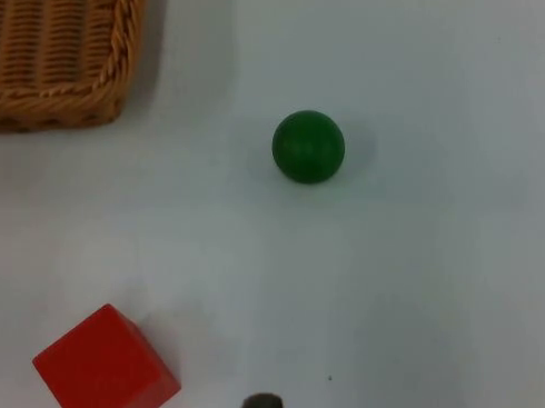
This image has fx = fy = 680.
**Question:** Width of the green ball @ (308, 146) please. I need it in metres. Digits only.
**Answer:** 0.044

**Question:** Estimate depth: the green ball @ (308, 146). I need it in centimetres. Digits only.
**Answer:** 39.6

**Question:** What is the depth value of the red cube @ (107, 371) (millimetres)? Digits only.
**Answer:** 341

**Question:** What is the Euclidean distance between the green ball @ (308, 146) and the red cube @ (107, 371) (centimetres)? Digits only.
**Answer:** 16.8

